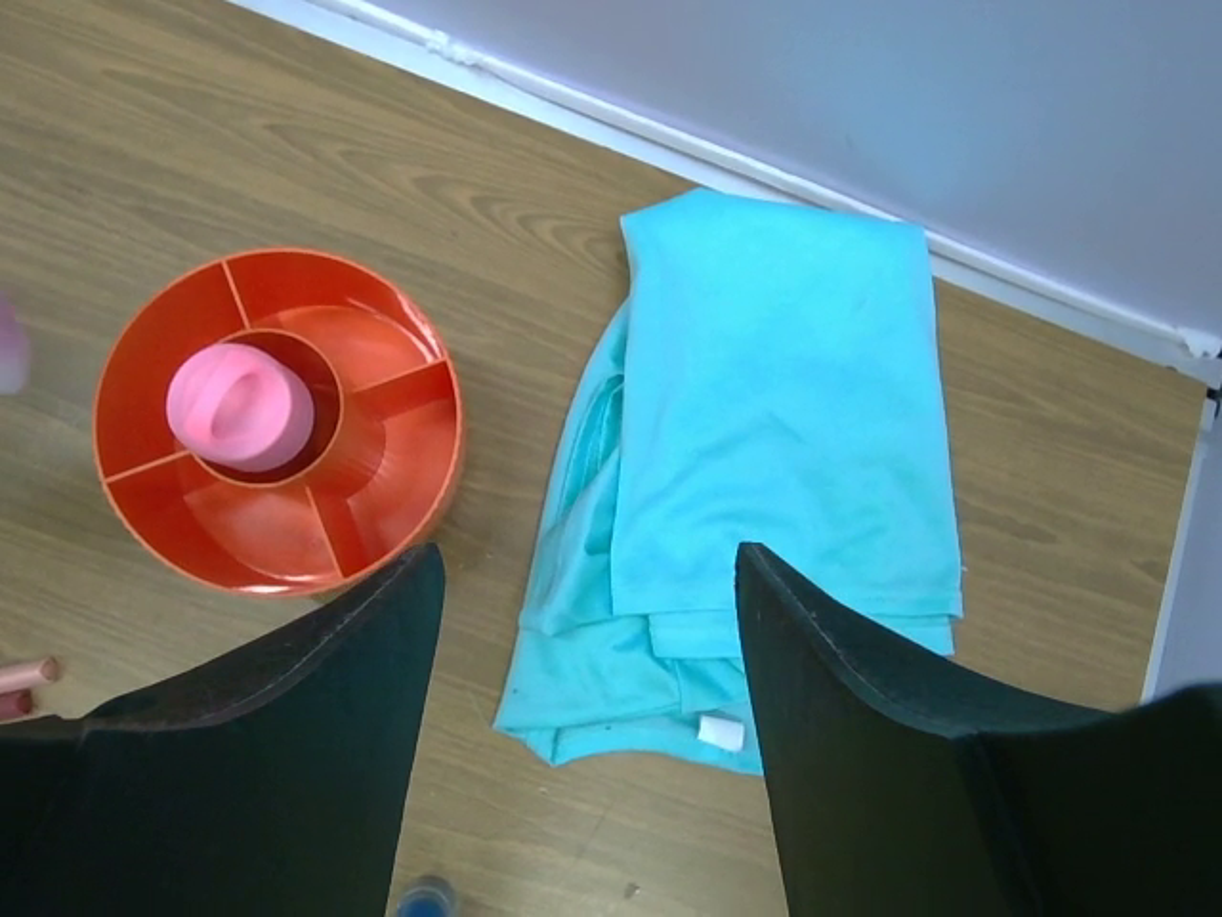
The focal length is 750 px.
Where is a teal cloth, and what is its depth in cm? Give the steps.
Pixel: (783, 423)
Endpoints: (556, 456), (958, 545)
Size in the image = √((958 - 556)² + (545 - 456)²) = 412 px
True size ≈ 22.8 cm
Distance = focal length × true size / size in the image = 750 × 22.8 / 412 = 41.5 cm
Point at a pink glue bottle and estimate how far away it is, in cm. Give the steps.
Pixel: (239, 405)
Endpoints: (213, 463), (268, 354)
Size in the image = √((268 - 213)² + (463 - 354)²) = 122 px
True size ≈ 4.3 cm
Distance = focal length × true size / size in the image = 750 × 4.3 / 122 = 26.4 cm
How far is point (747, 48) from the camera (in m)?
0.392
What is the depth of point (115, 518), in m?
0.391
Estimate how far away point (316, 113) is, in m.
0.440
